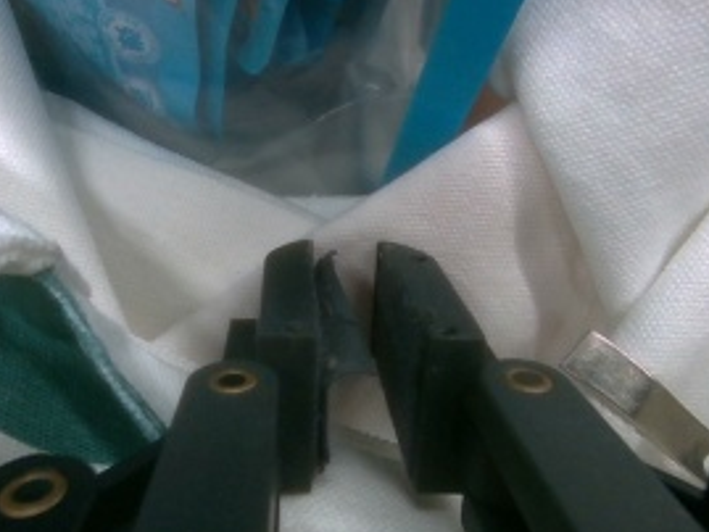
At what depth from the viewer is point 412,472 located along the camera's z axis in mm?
83

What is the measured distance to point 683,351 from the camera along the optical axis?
0.334 ft

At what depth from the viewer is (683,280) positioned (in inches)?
4.30

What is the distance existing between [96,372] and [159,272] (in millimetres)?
31

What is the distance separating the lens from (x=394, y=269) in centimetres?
9.3

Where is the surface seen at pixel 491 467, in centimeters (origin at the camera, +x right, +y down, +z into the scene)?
(1.7, 2.5, 7.4)

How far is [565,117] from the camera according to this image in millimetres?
91

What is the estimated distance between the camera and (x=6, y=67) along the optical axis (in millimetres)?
91

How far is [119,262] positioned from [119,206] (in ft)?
0.039

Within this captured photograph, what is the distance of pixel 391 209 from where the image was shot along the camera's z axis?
0.100 metres

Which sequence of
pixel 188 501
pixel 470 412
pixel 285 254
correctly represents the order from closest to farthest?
pixel 188 501 → pixel 470 412 → pixel 285 254

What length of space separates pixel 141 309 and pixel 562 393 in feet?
0.257

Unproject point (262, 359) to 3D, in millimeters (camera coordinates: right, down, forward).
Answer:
(-13, 13, 76)

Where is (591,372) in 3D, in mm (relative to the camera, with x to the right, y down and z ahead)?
(39, 18, 101)

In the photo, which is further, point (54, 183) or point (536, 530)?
point (54, 183)

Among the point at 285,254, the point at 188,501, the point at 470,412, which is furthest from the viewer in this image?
the point at 285,254

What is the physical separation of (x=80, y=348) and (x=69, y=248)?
0.017m

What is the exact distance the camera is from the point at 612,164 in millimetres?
94

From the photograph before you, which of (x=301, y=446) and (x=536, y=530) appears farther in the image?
(x=301, y=446)

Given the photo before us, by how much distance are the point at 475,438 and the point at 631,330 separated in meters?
0.041

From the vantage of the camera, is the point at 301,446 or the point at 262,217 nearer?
the point at 301,446

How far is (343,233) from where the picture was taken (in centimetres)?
10.4

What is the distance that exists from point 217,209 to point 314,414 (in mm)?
59
